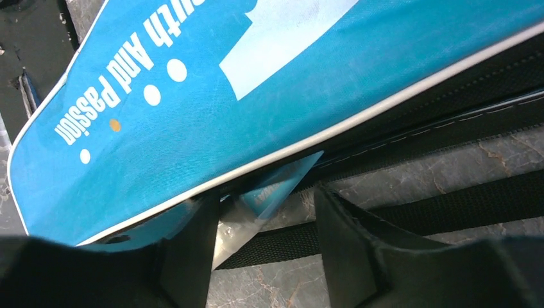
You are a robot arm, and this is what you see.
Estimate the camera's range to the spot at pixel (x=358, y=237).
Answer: around 7.6 cm
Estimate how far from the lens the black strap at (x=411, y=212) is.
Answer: around 14.2 cm
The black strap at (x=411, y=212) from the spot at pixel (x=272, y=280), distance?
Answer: around 9.5 cm
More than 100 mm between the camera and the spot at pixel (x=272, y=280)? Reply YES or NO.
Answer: YES
